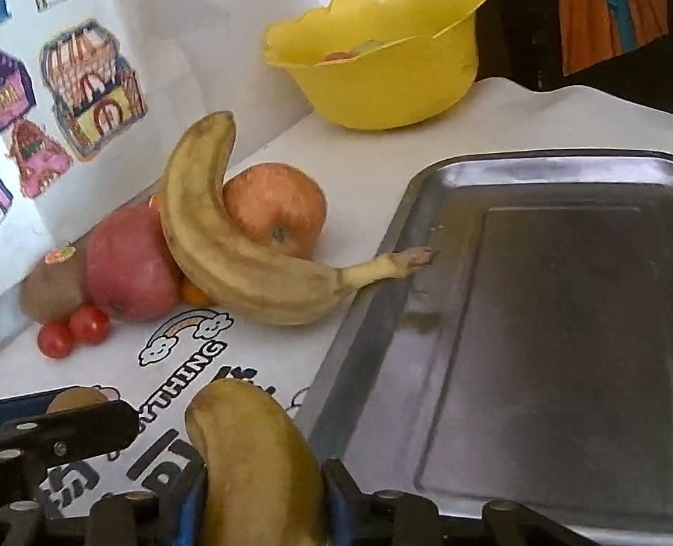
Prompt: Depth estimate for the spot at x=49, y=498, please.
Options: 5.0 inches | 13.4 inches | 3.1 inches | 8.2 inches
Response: 8.2 inches

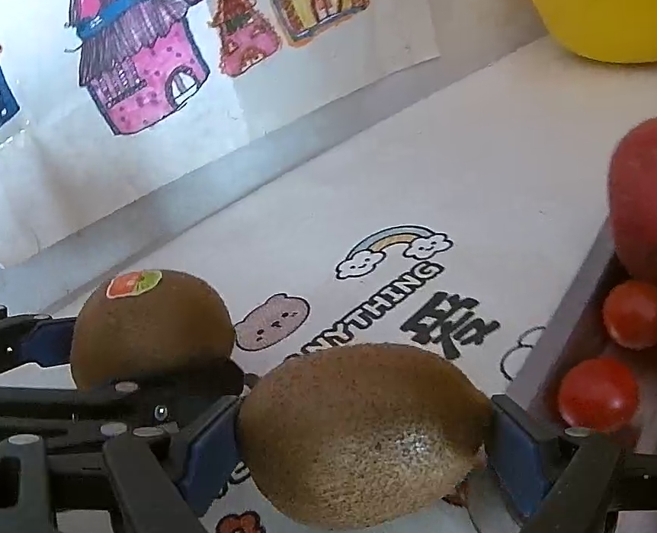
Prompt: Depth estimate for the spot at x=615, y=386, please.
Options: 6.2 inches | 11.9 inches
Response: 6.2 inches

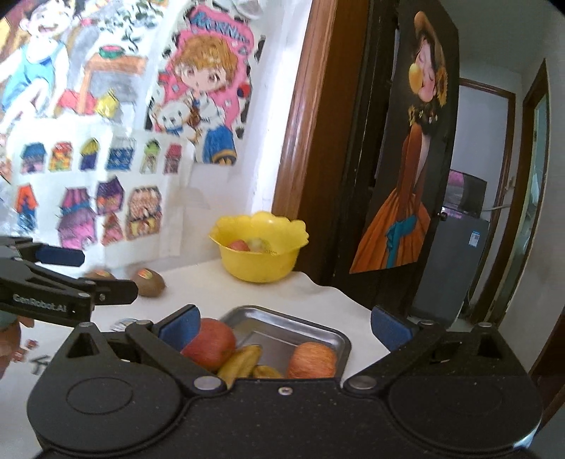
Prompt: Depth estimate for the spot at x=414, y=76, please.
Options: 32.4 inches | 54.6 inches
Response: 32.4 inches

